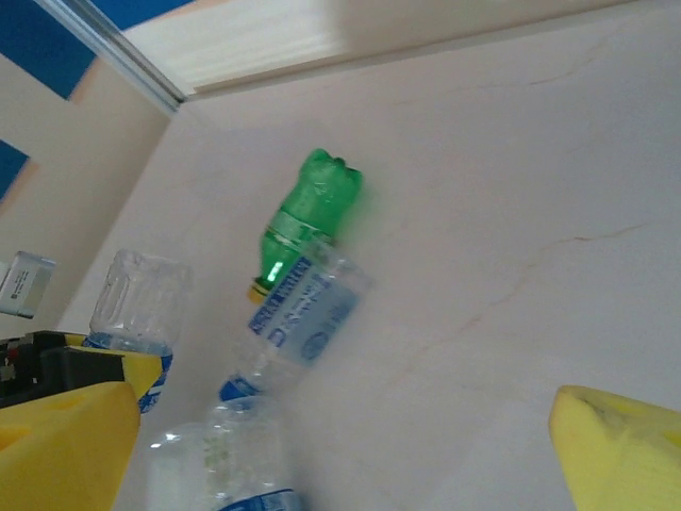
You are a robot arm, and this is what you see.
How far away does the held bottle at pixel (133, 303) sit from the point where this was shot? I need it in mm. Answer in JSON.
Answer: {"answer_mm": 339}
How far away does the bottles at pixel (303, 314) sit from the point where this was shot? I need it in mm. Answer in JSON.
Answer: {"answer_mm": 335}
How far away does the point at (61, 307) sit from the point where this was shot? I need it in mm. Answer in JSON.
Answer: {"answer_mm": 664}
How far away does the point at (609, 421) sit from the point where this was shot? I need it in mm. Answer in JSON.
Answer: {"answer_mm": 75}
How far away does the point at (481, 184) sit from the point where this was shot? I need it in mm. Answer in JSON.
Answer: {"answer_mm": 371}
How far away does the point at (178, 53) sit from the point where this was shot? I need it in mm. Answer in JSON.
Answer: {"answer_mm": 688}
